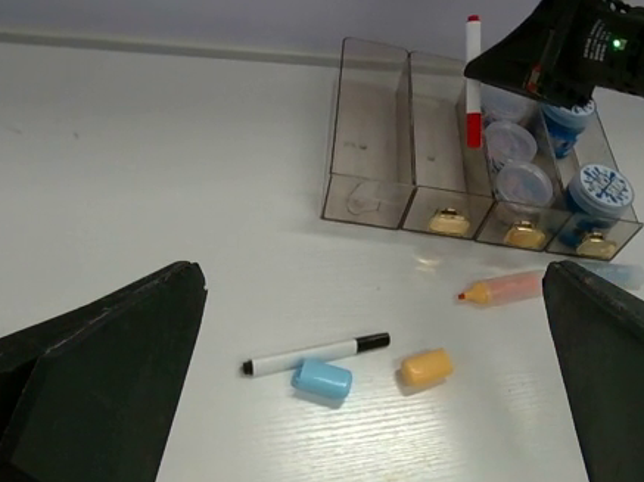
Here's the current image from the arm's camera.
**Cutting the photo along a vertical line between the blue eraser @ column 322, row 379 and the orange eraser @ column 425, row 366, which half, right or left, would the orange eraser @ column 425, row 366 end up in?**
right

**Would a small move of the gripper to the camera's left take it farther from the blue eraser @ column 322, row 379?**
no

